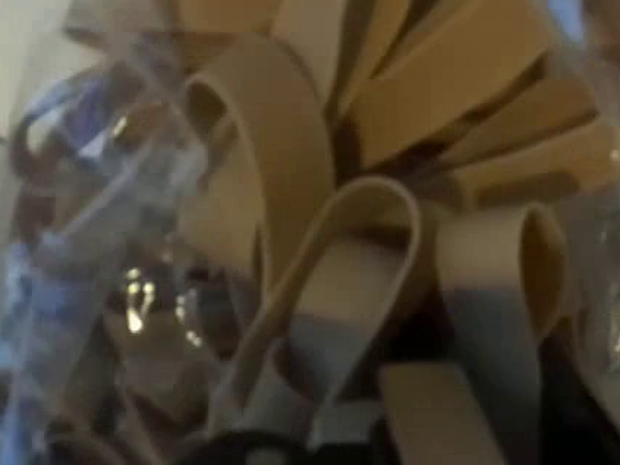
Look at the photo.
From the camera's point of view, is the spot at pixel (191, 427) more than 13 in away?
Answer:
No
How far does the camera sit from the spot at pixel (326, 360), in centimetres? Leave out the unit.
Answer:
13.0
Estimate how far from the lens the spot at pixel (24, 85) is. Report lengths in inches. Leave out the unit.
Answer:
9.4
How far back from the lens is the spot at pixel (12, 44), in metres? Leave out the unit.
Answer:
0.235
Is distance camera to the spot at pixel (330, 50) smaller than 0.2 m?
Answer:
Yes
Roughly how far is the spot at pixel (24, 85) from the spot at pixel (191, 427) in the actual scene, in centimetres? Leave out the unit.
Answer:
11.8
